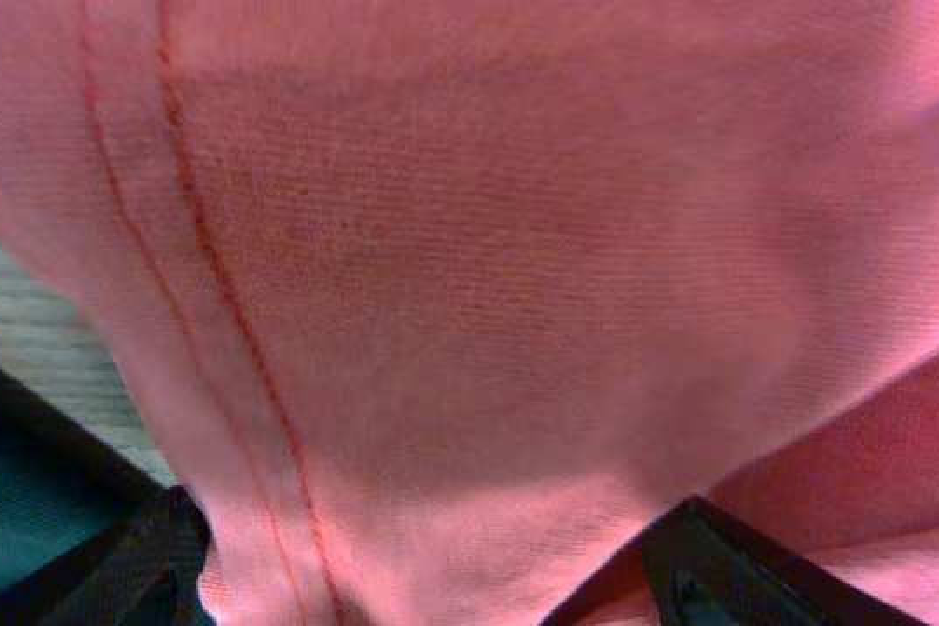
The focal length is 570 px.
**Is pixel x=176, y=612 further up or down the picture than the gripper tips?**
down

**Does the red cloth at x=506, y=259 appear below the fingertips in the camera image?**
no

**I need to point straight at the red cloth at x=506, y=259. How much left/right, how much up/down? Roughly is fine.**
0.01 meters right, 0.04 meters up

